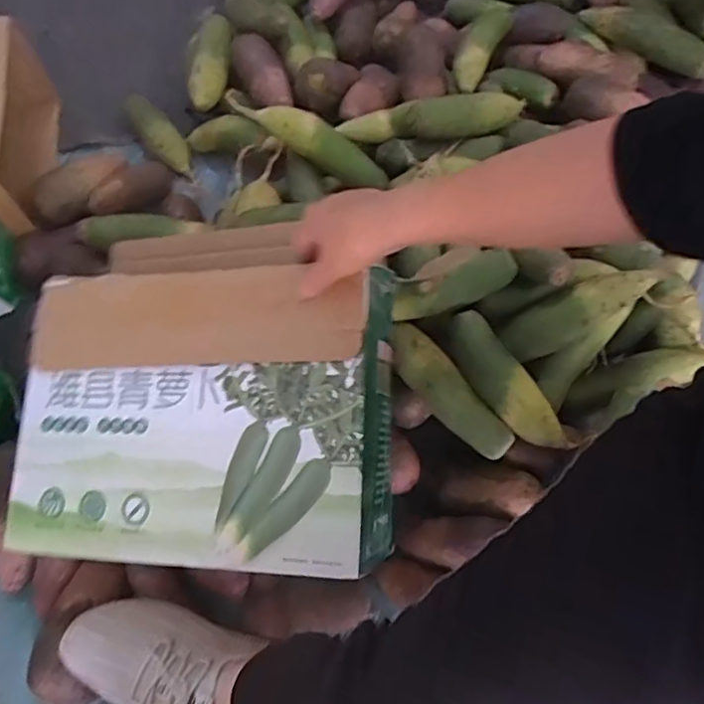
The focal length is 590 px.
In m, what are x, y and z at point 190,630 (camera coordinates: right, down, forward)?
(-0.163, 0.281, 0.597)

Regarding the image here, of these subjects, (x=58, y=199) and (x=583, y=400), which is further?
(x=58, y=199)

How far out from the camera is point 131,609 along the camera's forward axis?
1.958 ft

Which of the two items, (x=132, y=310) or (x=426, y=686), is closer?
(x=426, y=686)

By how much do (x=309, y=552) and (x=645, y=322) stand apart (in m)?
0.530

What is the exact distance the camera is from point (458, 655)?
33.5 cm

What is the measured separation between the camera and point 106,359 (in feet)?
1.894

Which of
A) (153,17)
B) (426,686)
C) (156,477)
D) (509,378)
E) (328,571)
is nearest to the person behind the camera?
(426,686)

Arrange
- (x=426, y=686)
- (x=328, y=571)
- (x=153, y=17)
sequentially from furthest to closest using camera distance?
(x=153, y=17)
(x=328, y=571)
(x=426, y=686)

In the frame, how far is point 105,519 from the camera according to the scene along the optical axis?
0.544 meters

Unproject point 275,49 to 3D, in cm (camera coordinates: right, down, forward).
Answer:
(-13.1, -52.3, 103.0)

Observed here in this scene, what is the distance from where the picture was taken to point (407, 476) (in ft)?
2.311

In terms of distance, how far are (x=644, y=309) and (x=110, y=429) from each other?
0.635 metres

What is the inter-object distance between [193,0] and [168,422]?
1.142 metres

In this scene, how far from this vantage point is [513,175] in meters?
0.394

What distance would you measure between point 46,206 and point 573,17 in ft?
3.129

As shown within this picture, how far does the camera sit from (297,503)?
1.648 ft

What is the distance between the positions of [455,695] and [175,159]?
93.7cm

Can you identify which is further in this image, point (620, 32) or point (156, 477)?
point (620, 32)

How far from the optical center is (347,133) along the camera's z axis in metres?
0.869

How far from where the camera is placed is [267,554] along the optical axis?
49.9 centimetres

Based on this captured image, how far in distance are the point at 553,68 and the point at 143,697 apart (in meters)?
0.972

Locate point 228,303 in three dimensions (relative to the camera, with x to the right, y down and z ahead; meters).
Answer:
(-0.117, -0.045, 0.561)
